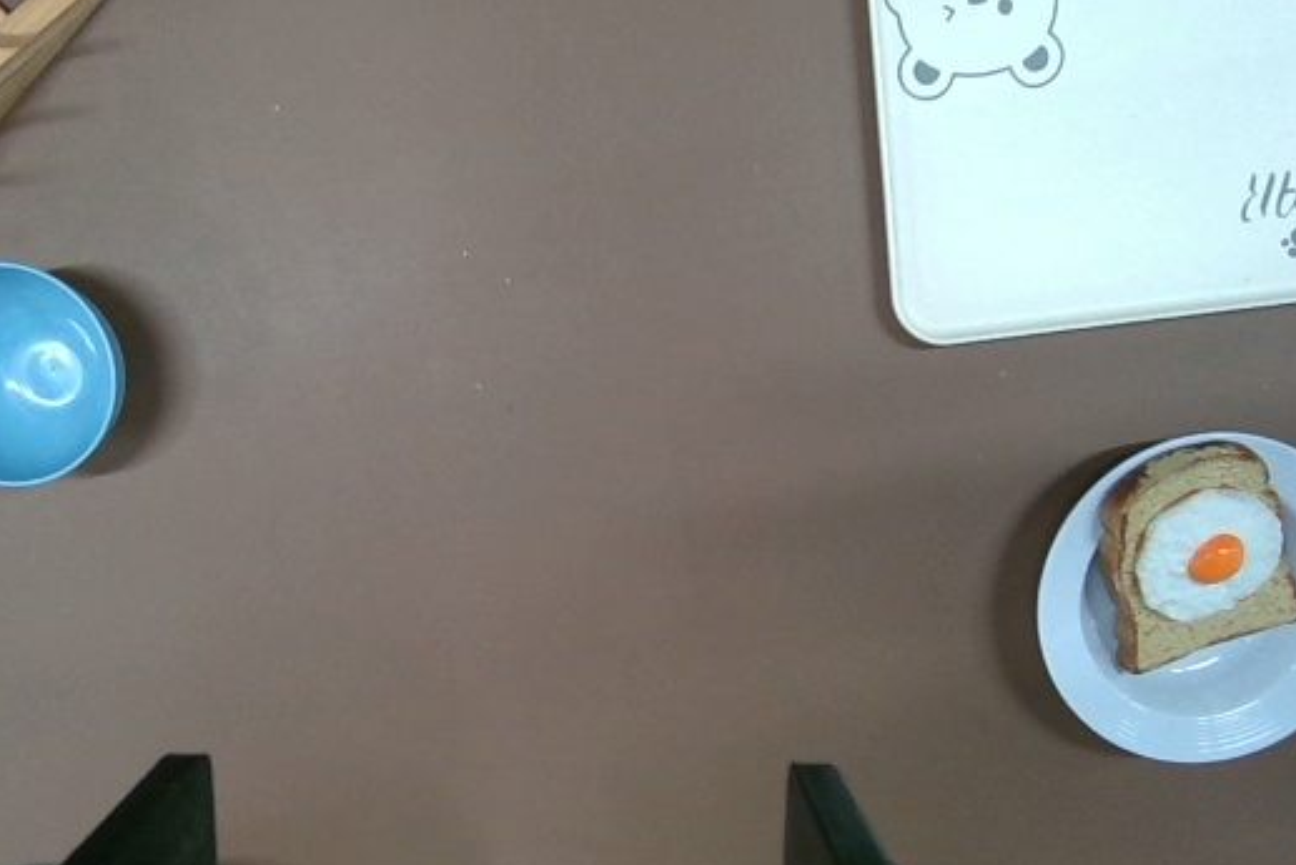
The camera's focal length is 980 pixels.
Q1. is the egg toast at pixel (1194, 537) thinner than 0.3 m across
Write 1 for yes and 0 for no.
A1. 1

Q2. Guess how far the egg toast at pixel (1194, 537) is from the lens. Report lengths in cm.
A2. 59.6

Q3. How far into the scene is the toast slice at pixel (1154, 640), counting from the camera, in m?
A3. 0.626

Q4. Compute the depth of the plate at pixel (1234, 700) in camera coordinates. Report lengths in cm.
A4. 64.2

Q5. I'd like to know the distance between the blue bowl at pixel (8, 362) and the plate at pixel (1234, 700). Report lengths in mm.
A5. 832

